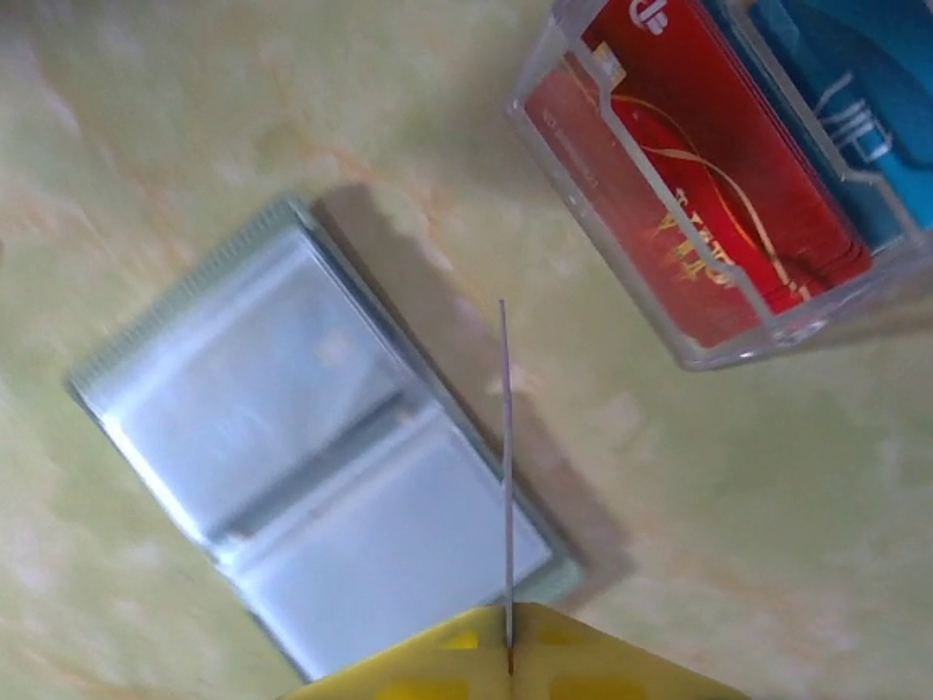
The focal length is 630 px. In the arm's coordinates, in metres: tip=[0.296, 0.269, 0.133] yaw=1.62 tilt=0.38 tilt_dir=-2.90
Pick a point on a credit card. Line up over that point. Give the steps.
Credit card: at (504, 470)
Spot straight below the gripper: (534, 476)
Offset right in the picture ≈ -0.010 m
Offset up in the picture ≈ 0.003 m
Picture right, in the arm's axes = (cos(yaw), sin(yaw)) = (cos(1.62), sin(1.62)) = (-0.049, 0.999)
Picture up, in the arm's axes = (-sin(yaw), cos(yaw)) = (-0.999, -0.049)
Move = offset right × picture right + offset up × picture up = -0.010 × (-0.049, 0.999) + 0.003 × (-0.999, -0.049) = (-0.003, -0.010) m
Target = tip + move = (0.296, 0.269) + (-0.003, -0.010) = (0.293, 0.259) m
Length of the move = √((-0.003)² + (-0.010)²) = 0.010 m
Lined up before the move (within 0.02 m)? 0.010 < 0.02, so yes
